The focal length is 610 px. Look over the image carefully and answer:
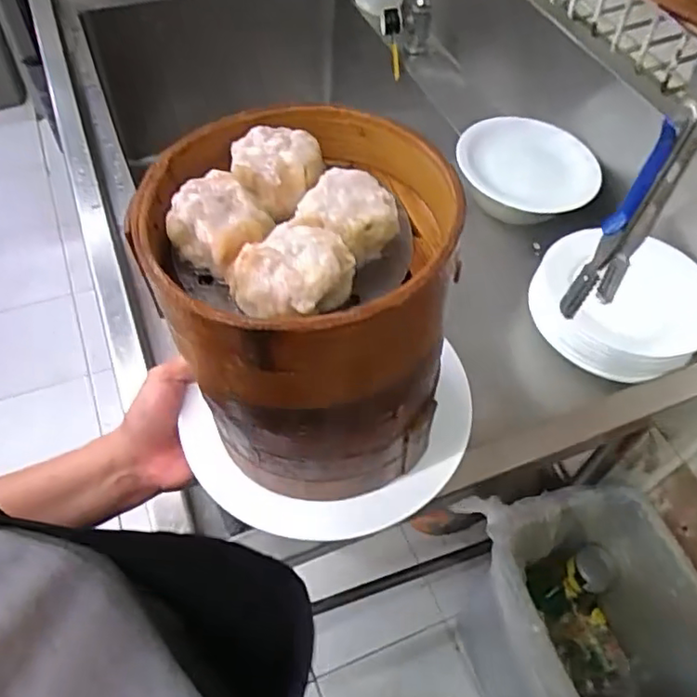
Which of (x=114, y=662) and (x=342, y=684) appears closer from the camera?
(x=114, y=662)

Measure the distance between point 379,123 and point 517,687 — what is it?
4.132ft

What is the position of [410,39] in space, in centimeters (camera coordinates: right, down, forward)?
(10.7, -53.3, 105.7)

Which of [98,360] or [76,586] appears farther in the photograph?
[98,360]

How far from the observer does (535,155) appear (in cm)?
82.5

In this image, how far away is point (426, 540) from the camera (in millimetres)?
1339

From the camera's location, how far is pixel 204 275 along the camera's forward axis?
283mm

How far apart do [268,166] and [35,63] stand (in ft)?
4.91

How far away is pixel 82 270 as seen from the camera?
171.6 cm

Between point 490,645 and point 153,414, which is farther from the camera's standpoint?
point 490,645

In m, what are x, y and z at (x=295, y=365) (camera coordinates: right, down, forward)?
(-0.022, 0.007, 0.250)

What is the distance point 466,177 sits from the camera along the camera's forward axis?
801mm

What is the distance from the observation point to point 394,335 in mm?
245

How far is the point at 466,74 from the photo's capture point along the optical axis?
104.6 centimetres

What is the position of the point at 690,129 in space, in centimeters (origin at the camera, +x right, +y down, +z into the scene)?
(20.8, -13.3, 37.2)

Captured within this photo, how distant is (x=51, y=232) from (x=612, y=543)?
1.73 metres

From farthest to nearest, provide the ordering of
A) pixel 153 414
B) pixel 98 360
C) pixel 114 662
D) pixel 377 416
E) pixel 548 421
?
pixel 98 360, pixel 548 421, pixel 153 414, pixel 377 416, pixel 114 662

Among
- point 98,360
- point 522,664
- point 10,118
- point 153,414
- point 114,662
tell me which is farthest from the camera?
point 10,118

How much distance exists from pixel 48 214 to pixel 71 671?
193.3cm

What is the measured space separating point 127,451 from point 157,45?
3.860 ft

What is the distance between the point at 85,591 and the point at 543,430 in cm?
48.6

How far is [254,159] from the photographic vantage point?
0.938ft

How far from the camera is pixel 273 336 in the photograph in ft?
0.77
